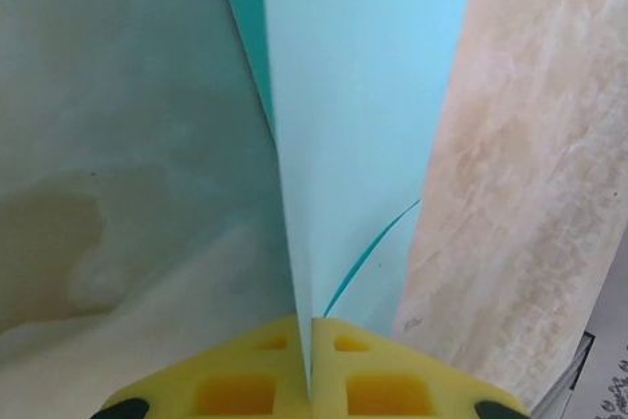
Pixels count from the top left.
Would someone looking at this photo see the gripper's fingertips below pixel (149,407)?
No.
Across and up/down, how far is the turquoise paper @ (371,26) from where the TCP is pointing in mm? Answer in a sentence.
13 mm right and 44 mm up should do it.
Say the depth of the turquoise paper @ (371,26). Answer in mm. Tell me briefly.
122 mm from the camera.
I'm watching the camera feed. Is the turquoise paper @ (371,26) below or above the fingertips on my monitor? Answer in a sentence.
In the frame, the turquoise paper @ (371,26) is above the fingertips.
